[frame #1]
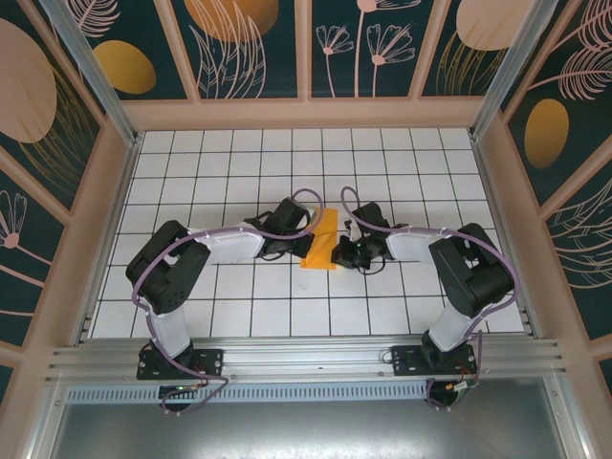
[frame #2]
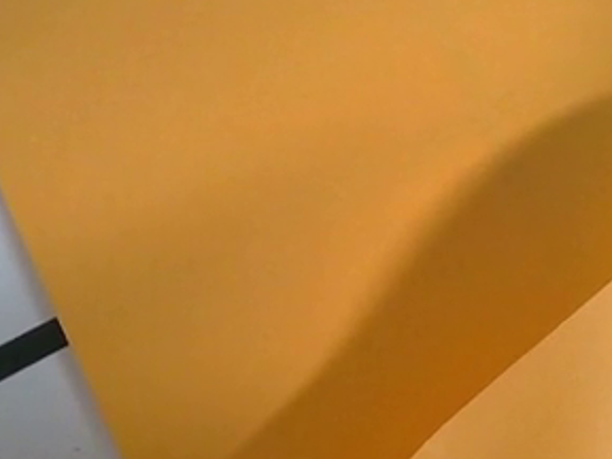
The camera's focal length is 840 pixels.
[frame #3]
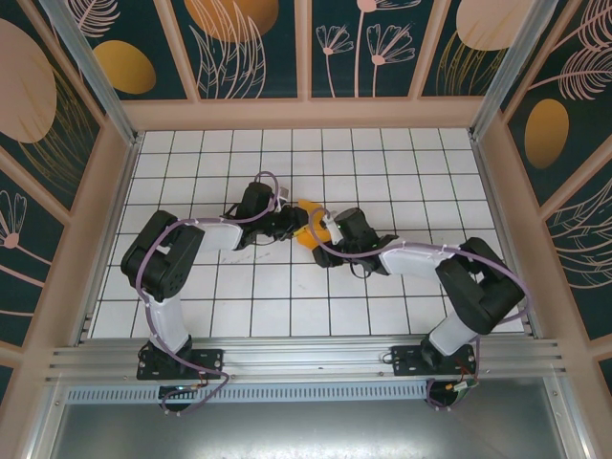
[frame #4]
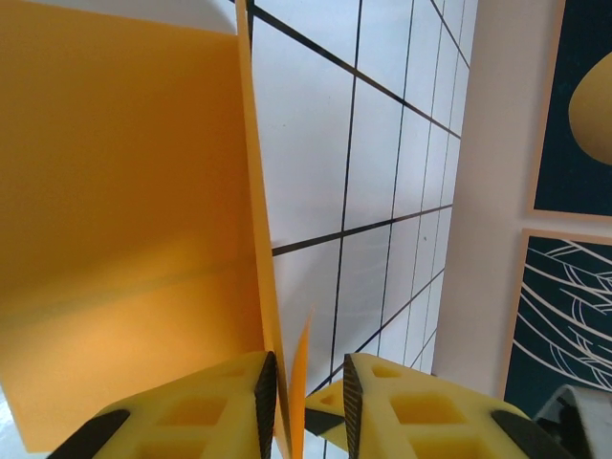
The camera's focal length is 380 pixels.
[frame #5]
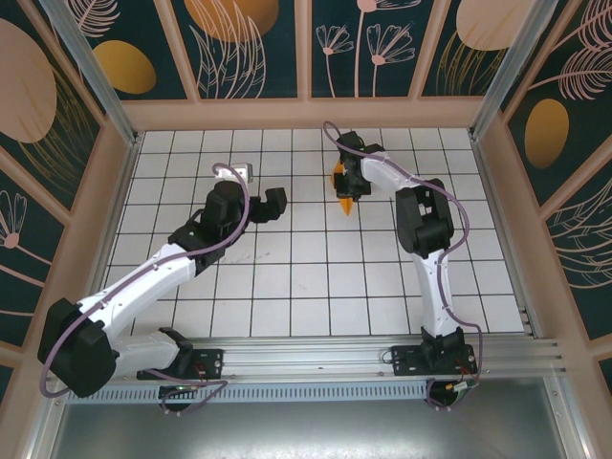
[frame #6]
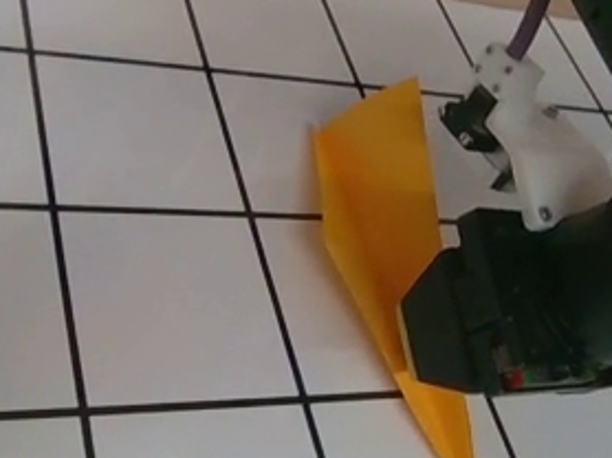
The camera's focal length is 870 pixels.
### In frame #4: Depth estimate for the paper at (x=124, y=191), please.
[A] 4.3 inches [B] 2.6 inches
A

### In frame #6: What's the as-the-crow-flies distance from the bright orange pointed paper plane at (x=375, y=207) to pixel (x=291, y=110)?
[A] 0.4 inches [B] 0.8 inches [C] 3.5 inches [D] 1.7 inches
C

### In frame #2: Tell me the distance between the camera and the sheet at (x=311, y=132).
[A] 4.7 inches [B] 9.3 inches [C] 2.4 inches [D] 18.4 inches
A

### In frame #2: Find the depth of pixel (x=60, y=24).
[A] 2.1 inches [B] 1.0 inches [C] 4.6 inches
C

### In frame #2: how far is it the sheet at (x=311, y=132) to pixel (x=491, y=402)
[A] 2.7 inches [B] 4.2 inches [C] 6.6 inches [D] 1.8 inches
D

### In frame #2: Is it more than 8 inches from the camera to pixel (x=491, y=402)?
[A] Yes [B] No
B

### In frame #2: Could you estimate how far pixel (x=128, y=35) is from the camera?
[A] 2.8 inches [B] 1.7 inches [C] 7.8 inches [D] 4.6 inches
D

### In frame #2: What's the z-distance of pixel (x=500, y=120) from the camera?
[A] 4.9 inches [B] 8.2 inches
A

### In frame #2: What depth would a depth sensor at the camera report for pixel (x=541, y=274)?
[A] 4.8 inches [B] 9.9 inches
A

